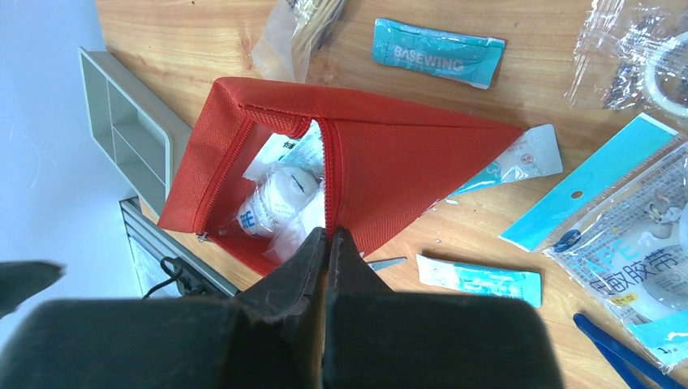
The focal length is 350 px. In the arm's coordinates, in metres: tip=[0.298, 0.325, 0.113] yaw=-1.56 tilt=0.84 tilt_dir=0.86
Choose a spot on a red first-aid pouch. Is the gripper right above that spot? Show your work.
Red first-aid pouch: pixel (407, 149)
Where the gripper would land: (430, 178)
Gap right in the image ~ 0.019 m (measured parallel to the ground, though from here the point appears left of the landing spot)
Gap up in the image ~ 0.035 m
Image right, in the arm's axes = (cos(yaw), sin(yaw)) = (cos(-1.56), sin(-1.56)) = (0.011, -1.000)
Image up, in the arm's axes = (-sin(yaw), cos(yaw)) = (1.000, 0.011)
Move = gap right * image right + gap up * image up = 0.019 * (0.011, -1.000) + 0.035 * (1.000, 0.011) = (0.035, -0.019) m
Goal = tip + move = (0.298, 0.325) + (0.035, -0.019) = (0.333, 0.306) m
Distance to move = sqrt(0.035**2 + (-0.019)**2) = 0.040 m
Lined up (within 0.02 m)? 0.040 >= 0.02, so no
